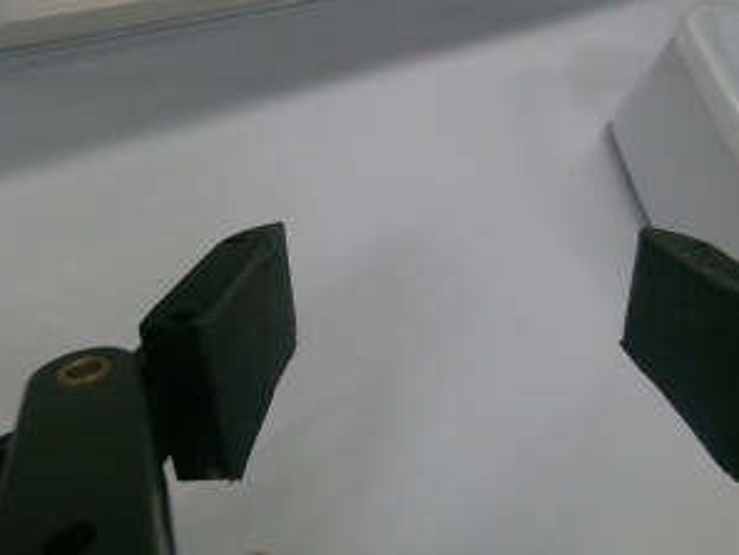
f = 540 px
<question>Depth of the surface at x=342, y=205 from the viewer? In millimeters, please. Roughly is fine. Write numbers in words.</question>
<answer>One hundred ninety-six millimetres.</answer>
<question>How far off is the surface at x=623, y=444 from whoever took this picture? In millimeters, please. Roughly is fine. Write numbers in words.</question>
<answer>One hundred seventy-eight millimetres.</answer>
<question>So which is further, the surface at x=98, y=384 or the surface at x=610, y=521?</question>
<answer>The surface at x=610, y=521.</answer>
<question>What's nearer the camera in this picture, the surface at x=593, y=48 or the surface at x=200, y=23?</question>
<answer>The surface at x=200, y=23.</answer>
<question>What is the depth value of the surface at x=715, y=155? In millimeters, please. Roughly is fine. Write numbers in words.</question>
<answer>One hundred ninety-five millimetres.</answer>
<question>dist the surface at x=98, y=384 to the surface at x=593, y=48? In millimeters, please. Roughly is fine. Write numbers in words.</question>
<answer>Three hundred one millimetres.</answer>
